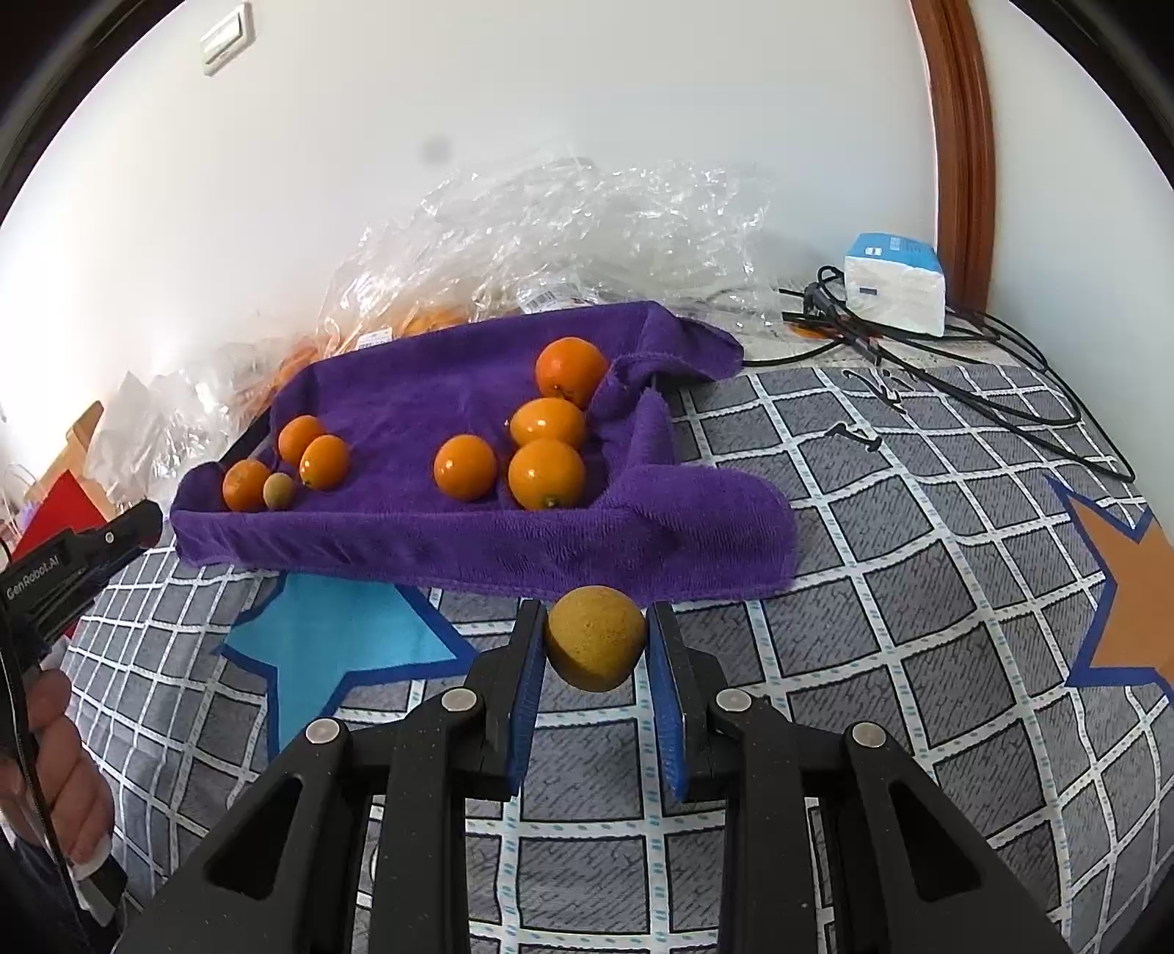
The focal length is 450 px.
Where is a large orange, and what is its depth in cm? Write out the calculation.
Location: (548, 475)
Endpoints: (508, 477), (584, 470)
Size in pixels = √((584 - 508)² + (477 - 470)²) = 76 px
Actual size ≈ 3.2 cm
Depth = focal length · actual size / size in pixels = 450 · 3.2 / 76 = 18.9 cm
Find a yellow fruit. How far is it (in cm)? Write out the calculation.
Location: (596, 634)
Endpoints: (568, 682), (617, 590)
Size in pixels = √((617 - 568)² + (682 - 590)²) = 104 px
Actual size ≈ 2.7 cm
Depth = focal length · actual size / size in pixels = 450 · 2.7 / 104 = 11.7 cm
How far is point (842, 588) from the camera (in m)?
0.146
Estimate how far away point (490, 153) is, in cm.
34.3
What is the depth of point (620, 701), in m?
0.137
